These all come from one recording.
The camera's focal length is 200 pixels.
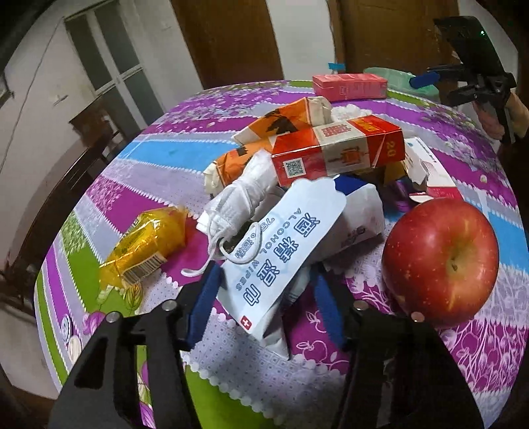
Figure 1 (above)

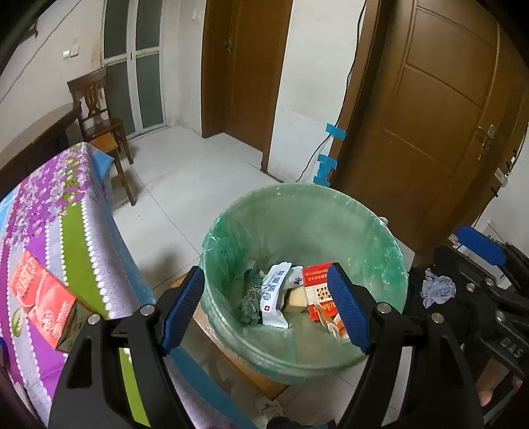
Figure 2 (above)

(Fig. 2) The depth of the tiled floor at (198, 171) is one hundred forty-six centimetres.
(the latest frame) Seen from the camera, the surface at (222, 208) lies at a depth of one hundred twenty-three centimetres.
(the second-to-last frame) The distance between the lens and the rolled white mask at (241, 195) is eleven centimetres.
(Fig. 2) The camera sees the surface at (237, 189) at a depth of one hundred thirty-six centimetres.
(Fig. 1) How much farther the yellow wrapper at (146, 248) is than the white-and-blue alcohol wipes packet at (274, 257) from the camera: four centimetres.
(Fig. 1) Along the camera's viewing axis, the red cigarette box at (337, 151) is ten centimetres out.
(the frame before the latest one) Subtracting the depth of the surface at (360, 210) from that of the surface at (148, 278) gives six centimetres.
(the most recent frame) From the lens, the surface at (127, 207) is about one hundred twelve centimetres away.
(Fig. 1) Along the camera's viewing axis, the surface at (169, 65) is one hundred fifty-two centimetres out.
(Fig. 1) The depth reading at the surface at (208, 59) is one hundred forty-nine centimetres.
